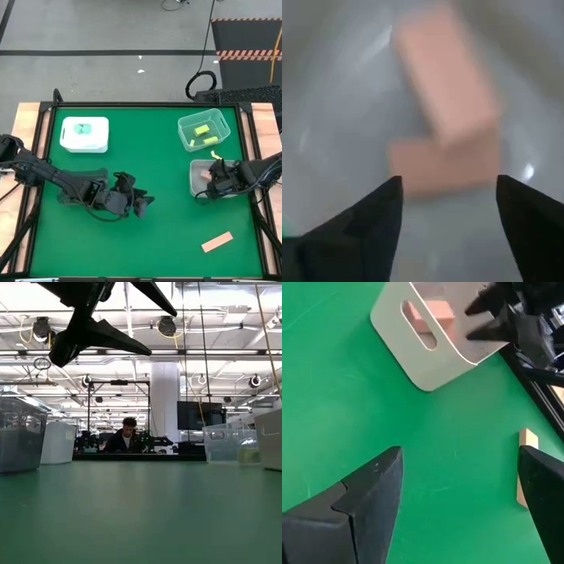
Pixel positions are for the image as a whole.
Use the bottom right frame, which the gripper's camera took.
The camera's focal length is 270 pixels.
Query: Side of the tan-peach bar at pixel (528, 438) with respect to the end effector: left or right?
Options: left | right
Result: right
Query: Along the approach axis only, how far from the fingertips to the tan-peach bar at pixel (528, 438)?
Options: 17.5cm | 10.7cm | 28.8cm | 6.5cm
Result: 28.8cm
